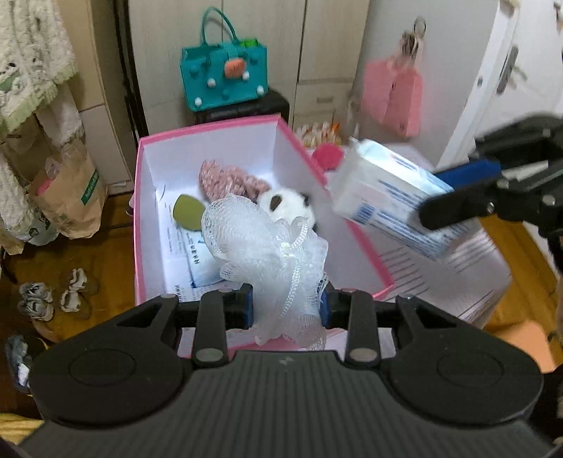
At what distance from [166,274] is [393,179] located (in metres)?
0.271

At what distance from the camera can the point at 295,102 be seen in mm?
1164

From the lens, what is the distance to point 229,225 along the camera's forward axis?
12.2 cm

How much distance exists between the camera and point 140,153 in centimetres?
28.3

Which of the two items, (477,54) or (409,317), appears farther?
(477,54)

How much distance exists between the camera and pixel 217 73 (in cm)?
73.0

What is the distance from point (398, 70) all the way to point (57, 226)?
147.2cm

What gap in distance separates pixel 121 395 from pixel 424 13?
1180 mm

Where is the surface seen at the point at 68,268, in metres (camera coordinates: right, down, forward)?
(-0.998, 0.232, 0.897)

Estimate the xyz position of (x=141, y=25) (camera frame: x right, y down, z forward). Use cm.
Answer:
(-48.0, -65.3, 61.1)

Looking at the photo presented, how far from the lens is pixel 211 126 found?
326 mm

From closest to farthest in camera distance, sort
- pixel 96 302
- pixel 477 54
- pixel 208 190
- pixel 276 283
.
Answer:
pixel 276 283, pixel 208 190, pixel 477 54, pixel 96 302

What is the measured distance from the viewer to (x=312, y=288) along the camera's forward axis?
12.4 cm

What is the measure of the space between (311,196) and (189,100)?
67.0cm

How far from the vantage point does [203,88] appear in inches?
29.59

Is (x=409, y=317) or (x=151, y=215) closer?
(x=409, y=317)

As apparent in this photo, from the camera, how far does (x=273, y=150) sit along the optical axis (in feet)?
1.289
